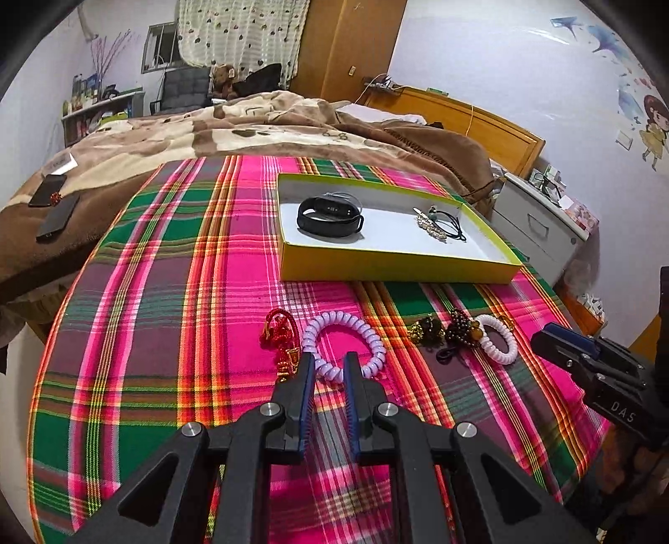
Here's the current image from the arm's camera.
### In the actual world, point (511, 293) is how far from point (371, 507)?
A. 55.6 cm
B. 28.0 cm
B

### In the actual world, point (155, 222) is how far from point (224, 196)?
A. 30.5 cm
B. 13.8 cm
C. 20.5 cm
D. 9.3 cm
D

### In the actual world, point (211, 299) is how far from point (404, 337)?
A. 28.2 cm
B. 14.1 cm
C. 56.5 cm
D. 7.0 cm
B

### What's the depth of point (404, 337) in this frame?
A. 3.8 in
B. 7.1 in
B

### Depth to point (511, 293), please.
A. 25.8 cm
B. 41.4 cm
A

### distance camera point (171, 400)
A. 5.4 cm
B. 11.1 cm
B

